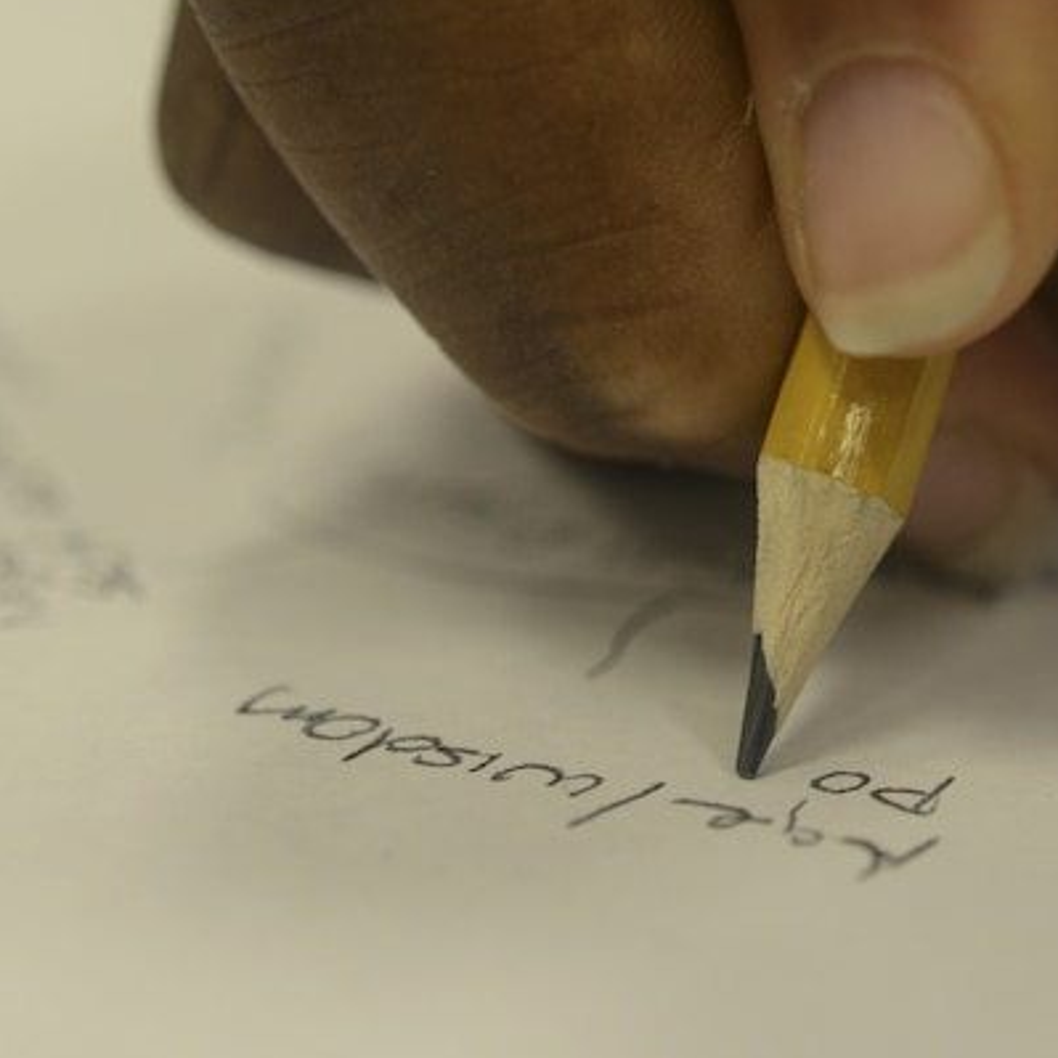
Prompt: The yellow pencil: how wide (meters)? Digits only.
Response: 0.006

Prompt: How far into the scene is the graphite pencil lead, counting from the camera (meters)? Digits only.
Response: 0.133

